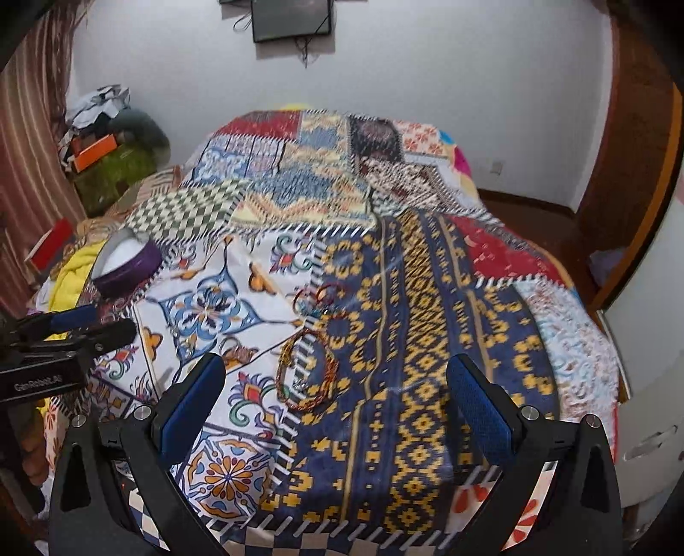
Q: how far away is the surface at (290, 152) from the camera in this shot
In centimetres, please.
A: Approx. 60.1cm
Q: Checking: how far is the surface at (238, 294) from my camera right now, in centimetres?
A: Approx. 24.7cm
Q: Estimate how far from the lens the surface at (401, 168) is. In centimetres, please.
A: Approx. 59.2cm
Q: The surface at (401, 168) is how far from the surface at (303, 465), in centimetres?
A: Approx. 63.6cm
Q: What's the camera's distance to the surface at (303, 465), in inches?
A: Approx. 4.5in
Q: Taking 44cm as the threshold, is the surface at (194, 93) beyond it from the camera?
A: Yep
